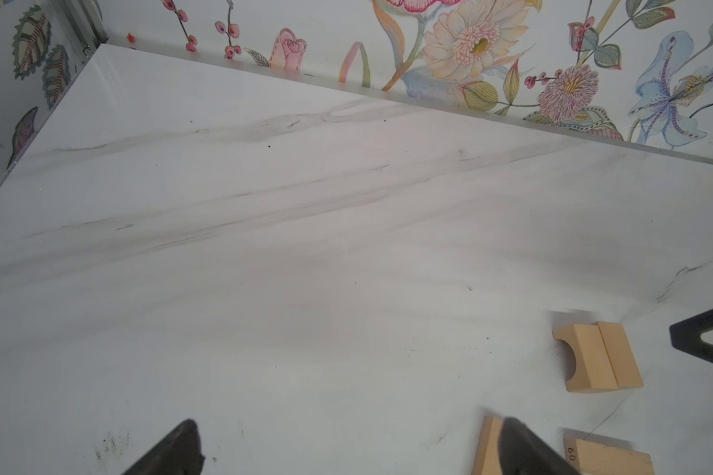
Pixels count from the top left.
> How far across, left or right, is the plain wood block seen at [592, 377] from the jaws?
Right 9.1 inches.
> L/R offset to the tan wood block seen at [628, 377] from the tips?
Right 10.7 inches.
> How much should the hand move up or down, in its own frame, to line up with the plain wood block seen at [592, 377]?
Down 5.2 inches.
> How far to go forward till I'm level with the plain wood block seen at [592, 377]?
5.9 inches.
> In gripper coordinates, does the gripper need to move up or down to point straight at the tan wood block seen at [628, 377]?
Down.
